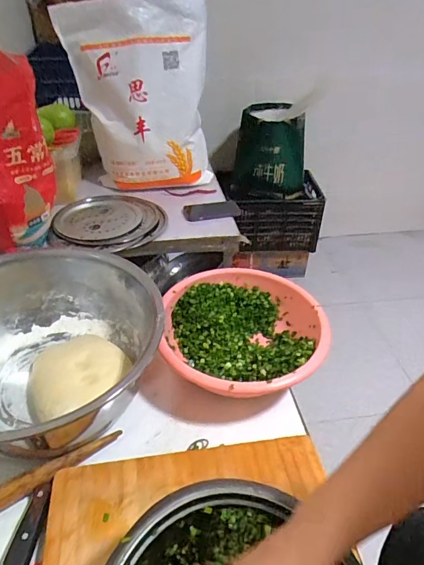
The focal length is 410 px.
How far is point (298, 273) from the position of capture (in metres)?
2.169

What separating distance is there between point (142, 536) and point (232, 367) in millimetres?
361

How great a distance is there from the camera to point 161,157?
1.184 meters

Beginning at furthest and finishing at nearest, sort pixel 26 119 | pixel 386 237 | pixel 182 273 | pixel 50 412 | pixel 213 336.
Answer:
pixel 386 237, pixel 182 273, pixel 26 119, pixel 213 336, pixel 50 412

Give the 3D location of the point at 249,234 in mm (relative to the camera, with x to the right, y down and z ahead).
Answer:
(181, -233, 1977)

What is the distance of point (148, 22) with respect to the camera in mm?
1055

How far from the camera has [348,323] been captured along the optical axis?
1827 mm

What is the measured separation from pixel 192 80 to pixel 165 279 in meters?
0.642

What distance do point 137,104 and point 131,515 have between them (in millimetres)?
975

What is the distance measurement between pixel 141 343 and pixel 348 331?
4.213ft

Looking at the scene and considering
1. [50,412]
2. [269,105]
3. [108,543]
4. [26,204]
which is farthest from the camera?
[269,105]

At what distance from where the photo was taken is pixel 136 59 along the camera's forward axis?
105.0 centimetres

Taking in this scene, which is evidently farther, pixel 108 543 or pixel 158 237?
pixel 158 237

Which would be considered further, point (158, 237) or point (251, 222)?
point (251, 222)

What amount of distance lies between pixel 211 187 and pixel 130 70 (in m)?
0.393

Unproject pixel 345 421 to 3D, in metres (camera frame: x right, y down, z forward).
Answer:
(0.491, 0.510, 1.499)

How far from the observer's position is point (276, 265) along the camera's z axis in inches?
83.38

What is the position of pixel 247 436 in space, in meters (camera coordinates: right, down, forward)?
(0.057, 0.245, 0.651)

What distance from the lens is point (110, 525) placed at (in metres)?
0.516

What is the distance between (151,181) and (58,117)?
1.036 ft

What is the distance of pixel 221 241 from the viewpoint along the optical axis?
104.2 centimetres

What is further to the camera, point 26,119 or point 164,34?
point 164,34

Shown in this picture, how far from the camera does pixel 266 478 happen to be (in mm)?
551
